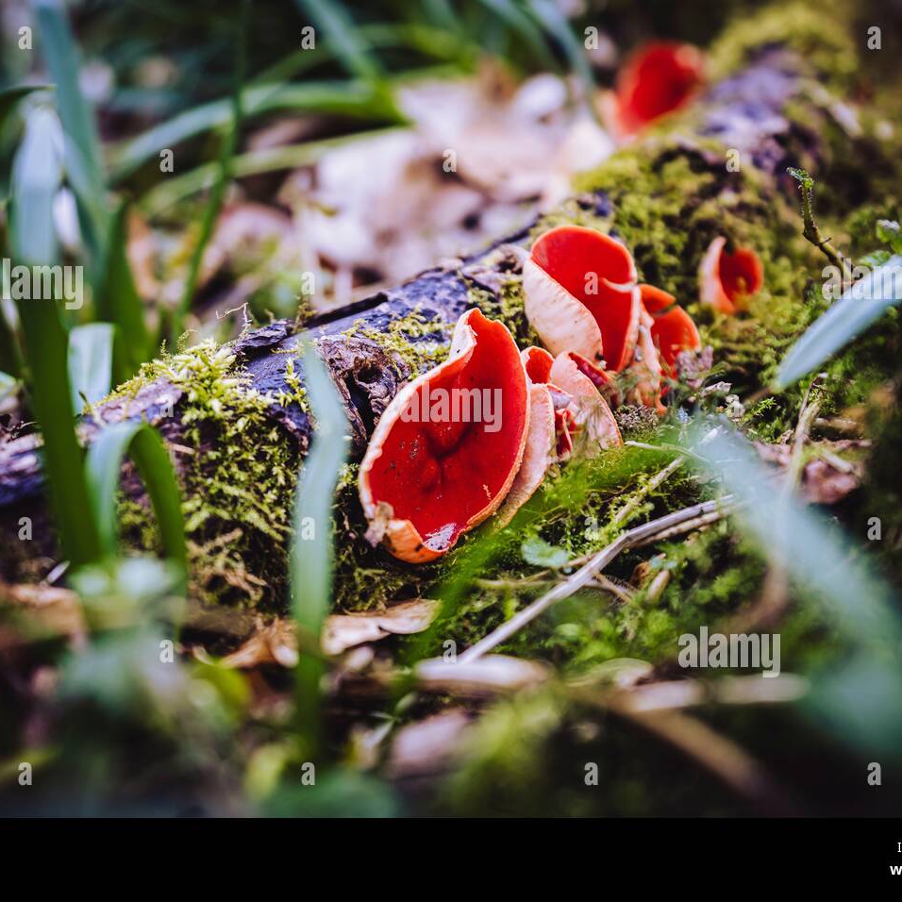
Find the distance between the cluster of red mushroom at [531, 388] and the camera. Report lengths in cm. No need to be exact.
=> 16cm
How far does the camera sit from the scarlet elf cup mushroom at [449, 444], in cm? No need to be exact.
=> 17cm
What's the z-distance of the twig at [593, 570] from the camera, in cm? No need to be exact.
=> 15cm
